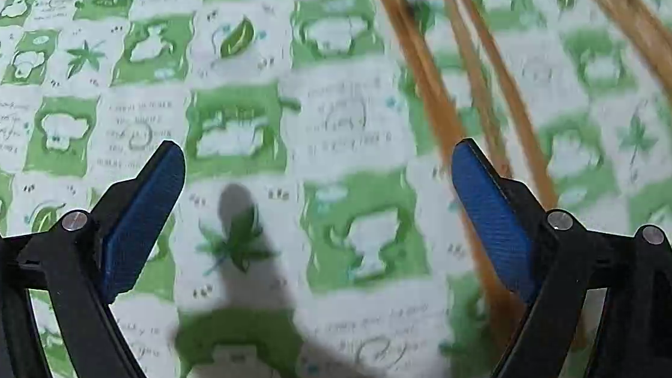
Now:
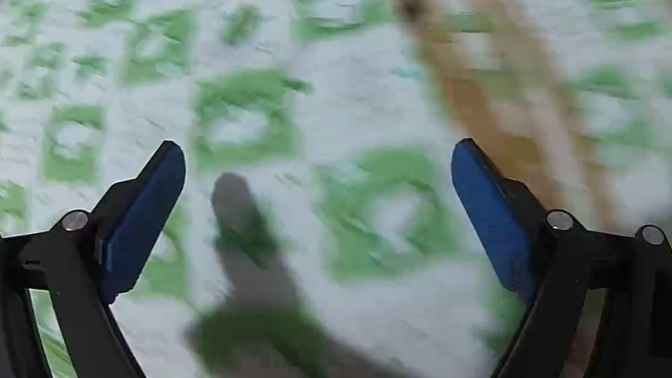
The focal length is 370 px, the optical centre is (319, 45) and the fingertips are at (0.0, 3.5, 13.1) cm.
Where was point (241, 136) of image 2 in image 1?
[232, 147]
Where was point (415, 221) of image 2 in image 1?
[393, 243]
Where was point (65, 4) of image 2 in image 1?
out of view
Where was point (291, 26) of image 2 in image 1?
[287, 46]
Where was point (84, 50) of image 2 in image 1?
[78, 42]
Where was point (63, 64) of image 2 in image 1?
[56, 53]
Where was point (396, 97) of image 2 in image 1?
[383, 125]
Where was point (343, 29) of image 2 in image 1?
[337, 54]
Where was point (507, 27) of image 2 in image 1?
[491, 70]
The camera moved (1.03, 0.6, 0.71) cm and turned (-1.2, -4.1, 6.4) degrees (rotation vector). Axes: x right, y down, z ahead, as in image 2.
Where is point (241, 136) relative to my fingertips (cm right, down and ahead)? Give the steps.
Same point in image 1: (232, 147)
Lens distortion: small
Corrected for the turn = (232, 147) rotated by (1.2, 4.1, -6.4) degrees = (271, 145)
Shift in x = 271 - 241 = 30 px
Pixels from centre = 271 - 319 = -48 px
Depth = (focal length × move right - pixels from centre × move ahead) / shift = (370 × 1.03 - (-48) × 0.71) / 30 = (381.1 - (-34.08)) / 30 = 415.18 / 30 = 13.8 cm
Right of the camera = (x - centre x) × depth / focal length = (241 - 319) × 13.8 / 370 = -2.9 cm
Down from the camera = (y - centre y) × depth / focal length = (136 - 45) × 13.8 / 370 = 3.4 cm
From the fingertips = (right, down, depth) - fingertips = (-2.9, 3.4, 13.8) - (0.0, 3.5, 13.1) = (-2.9, -0.1, 0.7) cm
Between the fingers? maybe
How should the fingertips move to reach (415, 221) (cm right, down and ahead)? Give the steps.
Same point in image 1: (393, 243)
Lens distortion: too large to triangulate
Depth ≈ 10.7 cm
Right of the camera ≈ 3.1 cm
Down from the camera ≈ 5.7 cm
From the fingertips = (right, down, depth) - fingertips = (3.1, 5.7, 10.7) - (0.0, 3.5, 13.1) = (3.1, 2.2, -2.4) cm
Between the fingers? maybe
